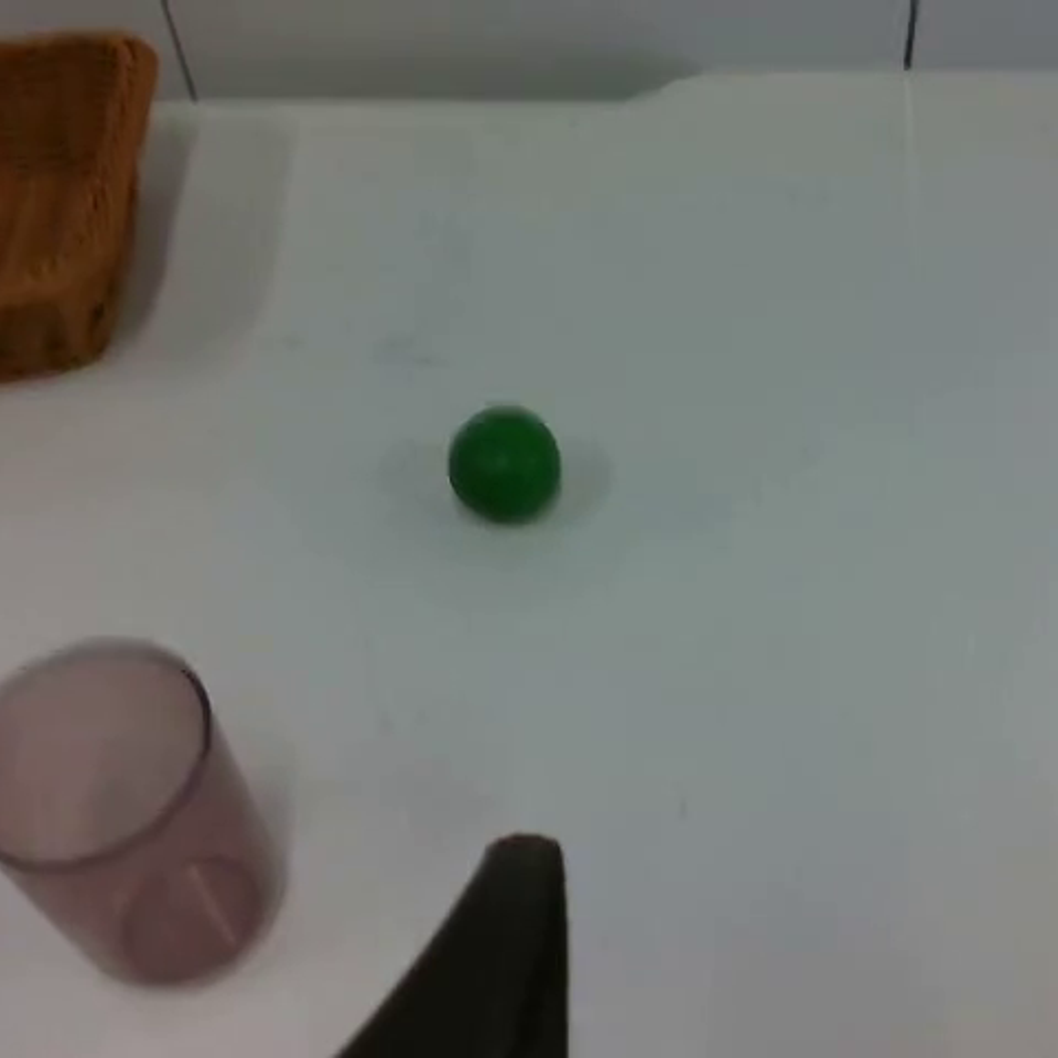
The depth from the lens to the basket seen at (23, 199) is 0.687 m.
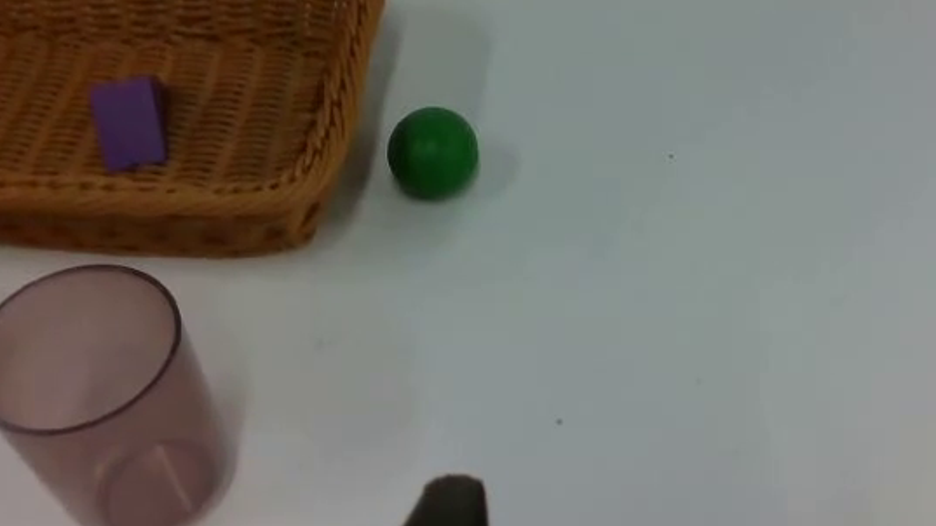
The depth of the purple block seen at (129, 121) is 0.515 m.
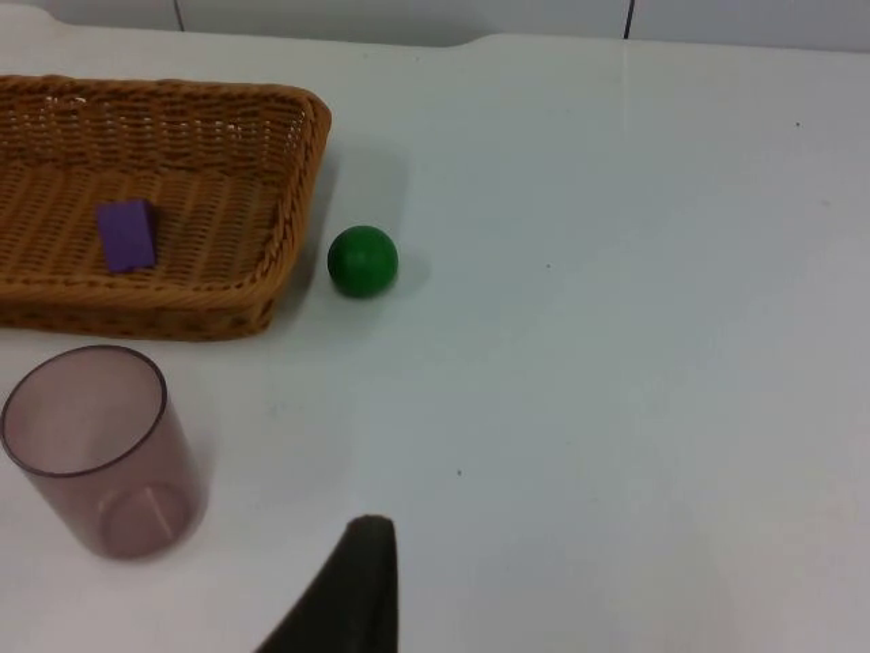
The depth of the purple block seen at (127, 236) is 0.515 m.
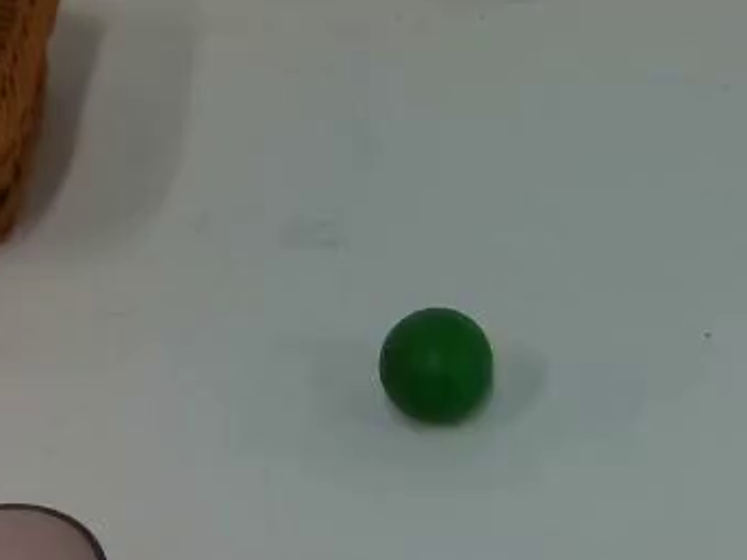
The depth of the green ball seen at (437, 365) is 0.506 m.
